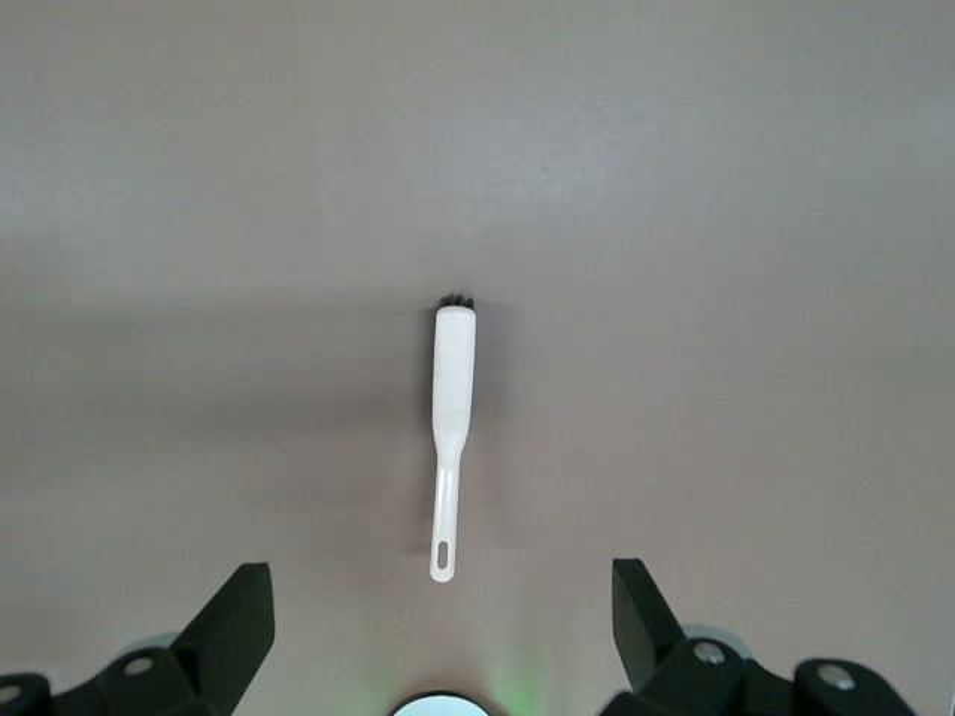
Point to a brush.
(448, 387)

